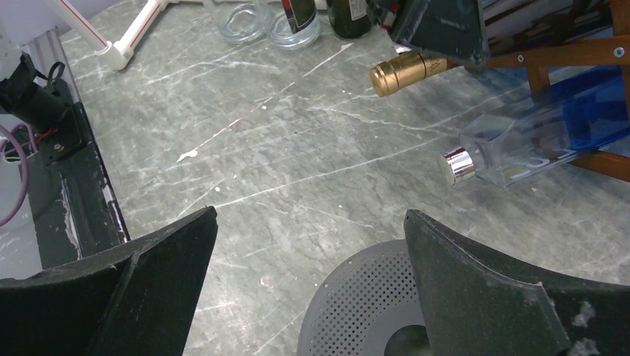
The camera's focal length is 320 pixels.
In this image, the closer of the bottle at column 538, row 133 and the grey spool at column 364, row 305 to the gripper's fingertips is the grey spool.
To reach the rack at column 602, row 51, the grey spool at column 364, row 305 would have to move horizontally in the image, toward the right.
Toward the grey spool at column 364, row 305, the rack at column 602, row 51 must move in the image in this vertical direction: down.
